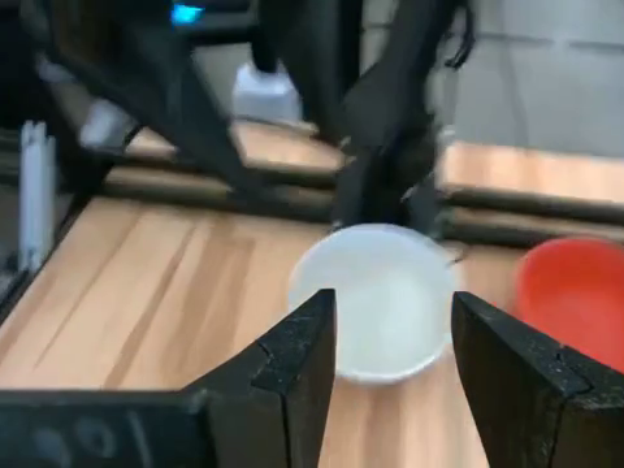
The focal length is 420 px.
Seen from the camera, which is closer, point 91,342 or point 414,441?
point 414,441

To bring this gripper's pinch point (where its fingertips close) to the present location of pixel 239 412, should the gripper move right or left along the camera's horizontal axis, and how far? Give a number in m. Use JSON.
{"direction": "left", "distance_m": 0.029}

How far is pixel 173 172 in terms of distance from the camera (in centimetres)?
61.4

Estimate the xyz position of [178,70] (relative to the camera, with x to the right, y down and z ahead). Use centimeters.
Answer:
(-4.9, -6.1, 16.2)

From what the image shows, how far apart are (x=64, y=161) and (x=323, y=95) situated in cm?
43.9

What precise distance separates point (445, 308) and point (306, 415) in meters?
0.319

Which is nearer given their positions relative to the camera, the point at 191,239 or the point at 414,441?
the point at 414,441

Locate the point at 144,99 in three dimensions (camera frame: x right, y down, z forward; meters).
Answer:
(-0.063, -0.051, 0.166)

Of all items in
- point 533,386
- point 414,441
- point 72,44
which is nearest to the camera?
point 533,386

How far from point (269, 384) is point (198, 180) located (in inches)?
22.44

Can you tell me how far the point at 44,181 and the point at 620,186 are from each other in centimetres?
75.5

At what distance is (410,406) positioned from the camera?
39.8cm

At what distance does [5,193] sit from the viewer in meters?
0.604

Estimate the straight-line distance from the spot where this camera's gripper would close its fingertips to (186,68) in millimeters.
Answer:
120

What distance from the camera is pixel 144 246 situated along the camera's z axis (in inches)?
21.46

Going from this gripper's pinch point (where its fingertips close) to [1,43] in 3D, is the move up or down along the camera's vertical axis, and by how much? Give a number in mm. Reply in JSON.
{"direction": "up", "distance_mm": 190}

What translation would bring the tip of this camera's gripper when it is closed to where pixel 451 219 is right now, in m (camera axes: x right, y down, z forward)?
(0.166, -0.039, 0.435)

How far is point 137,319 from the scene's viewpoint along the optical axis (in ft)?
1.554

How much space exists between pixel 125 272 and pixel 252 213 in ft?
0.554

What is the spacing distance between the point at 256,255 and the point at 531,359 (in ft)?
1.565

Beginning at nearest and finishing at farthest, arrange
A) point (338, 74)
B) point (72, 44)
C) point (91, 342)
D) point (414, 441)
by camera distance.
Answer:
point (72, 44), point (338, 74), point (414, 441), point (91, 342)

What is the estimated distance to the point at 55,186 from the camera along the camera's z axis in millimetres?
535

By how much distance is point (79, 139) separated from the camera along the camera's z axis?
530 mm

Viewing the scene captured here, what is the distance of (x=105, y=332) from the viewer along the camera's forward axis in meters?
0.464

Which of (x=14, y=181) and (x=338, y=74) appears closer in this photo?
(x=338, y=74)

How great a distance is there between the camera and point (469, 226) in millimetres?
528

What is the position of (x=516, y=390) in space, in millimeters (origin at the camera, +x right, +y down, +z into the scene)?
(34, 26, 65)
